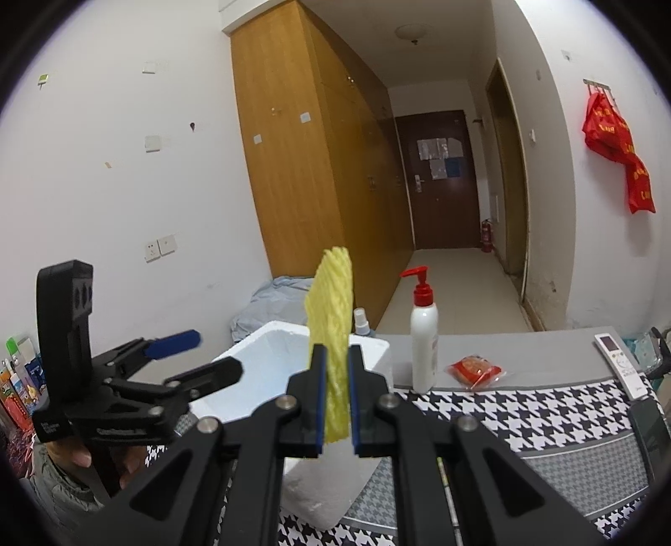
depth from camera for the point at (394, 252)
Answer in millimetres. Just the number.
2537

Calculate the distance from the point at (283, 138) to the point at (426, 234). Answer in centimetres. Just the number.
286.5

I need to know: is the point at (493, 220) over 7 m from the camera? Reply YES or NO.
NO

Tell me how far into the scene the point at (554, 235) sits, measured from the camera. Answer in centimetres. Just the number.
107.5

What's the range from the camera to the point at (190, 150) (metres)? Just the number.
1.091

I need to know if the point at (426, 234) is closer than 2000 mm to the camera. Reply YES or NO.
NO

